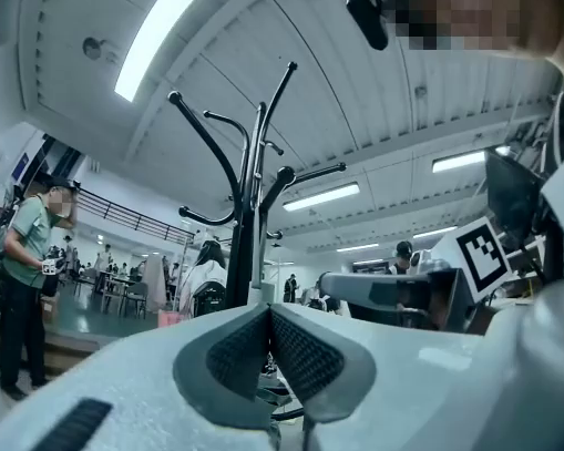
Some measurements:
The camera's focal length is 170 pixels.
farther from viewpoint the point at column 222, row 95 vs the coat rack at column 246, row 229:
the point at column 222, row 95
farther one between the point at column 154, row 217 and the point at column 306, row 171:
the point at column 154, row 217
the point at column 408, row 226 depth (from camera):
3.84 m
larger camera distance the point at column 282, row 127 or the point at column 216, row 161:
the point at column 216, row 161
the point at column 314, row 196 depth from viewpoint:
2.35 m
the coat rack at column 246, row 229 → the point at column 314, row 196 length:
2.20 m
